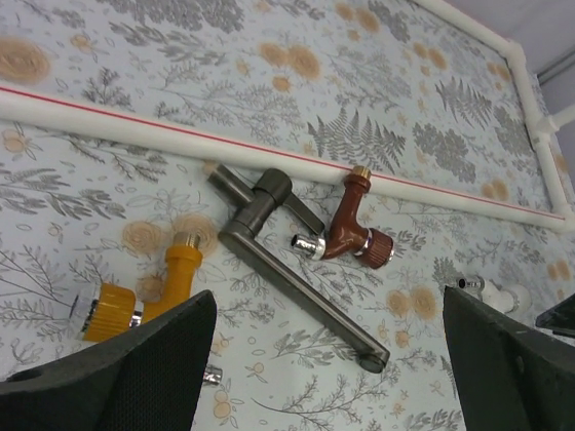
Is the white rail pipe at 26,107 further left than the gripper is? Format: JSON -> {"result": true}
Can you tell how far the yellow faucet is from the camera in centimeters? Format: JSON -> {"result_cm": 24.5}
what's the side-to-side gap from the fingers to the yellow faucet
Use centimeters. Format: JSON Use signs: + is right. -> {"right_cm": -13.8}
